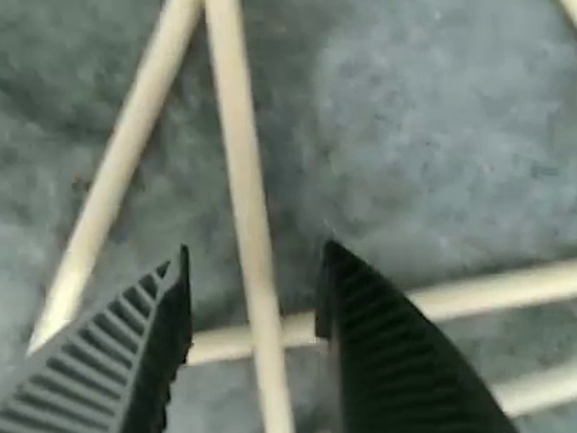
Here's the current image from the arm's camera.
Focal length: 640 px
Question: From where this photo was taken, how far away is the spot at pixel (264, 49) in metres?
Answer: 0.119

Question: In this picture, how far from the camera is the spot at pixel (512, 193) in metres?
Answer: 0.122

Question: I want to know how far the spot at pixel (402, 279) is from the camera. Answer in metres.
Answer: 0.129

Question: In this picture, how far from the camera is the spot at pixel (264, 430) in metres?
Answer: 0.140

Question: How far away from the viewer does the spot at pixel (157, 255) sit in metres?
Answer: 0.132

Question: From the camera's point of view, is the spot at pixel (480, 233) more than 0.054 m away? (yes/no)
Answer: yes

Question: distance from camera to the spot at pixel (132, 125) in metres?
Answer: 0.123

